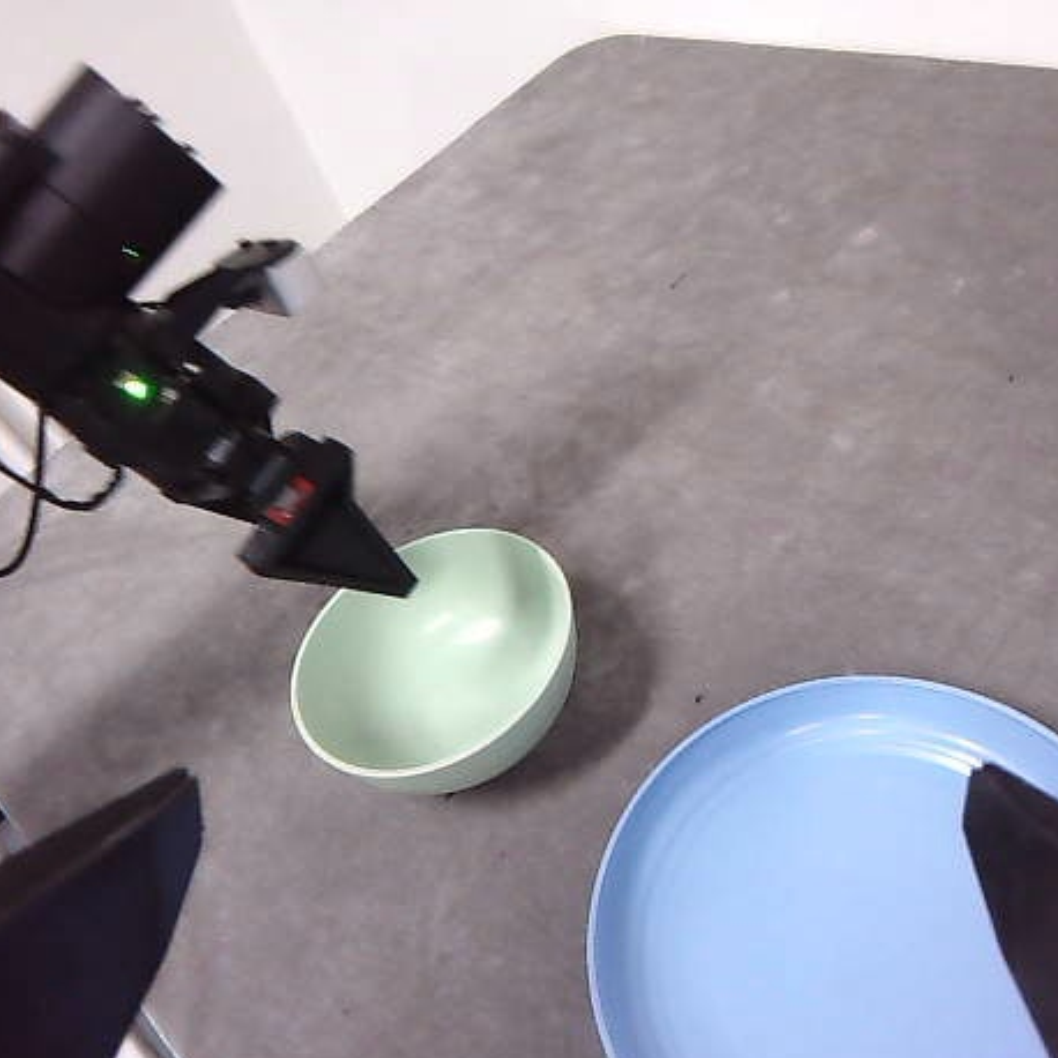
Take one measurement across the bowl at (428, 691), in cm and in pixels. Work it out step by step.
True span ≈ 13.6 cm
Edge pixels: (320, 754), (564, 579)
Span in pixels = √((564 - 320)² + (754 - 579)²) = 300 px
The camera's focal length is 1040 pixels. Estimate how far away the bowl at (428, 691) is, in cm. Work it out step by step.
Distance from the camera = focal length · true span / span in pixels = 1040 · 13.6 / 300 = 47.1 cm
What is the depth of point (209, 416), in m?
0.403
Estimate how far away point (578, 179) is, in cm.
81.6
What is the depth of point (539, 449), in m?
0.620
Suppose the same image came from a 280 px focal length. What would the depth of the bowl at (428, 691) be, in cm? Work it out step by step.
Distance from the camera = focal length · true span / span in pixels = 280 · 13.6 / 300 = 12.7 cm
